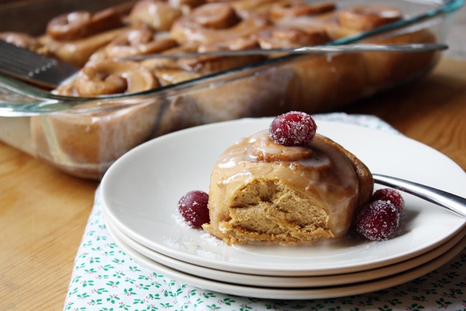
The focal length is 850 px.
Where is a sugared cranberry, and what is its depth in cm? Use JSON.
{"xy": [293, 128], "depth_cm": 35.8}
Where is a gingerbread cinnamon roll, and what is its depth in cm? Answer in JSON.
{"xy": [109, 79], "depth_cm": 49.0}
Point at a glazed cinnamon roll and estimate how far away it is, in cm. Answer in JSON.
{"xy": [285, 191], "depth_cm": 35.0}
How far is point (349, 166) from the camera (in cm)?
36.8
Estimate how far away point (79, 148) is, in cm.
46.6
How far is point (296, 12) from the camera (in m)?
0.647
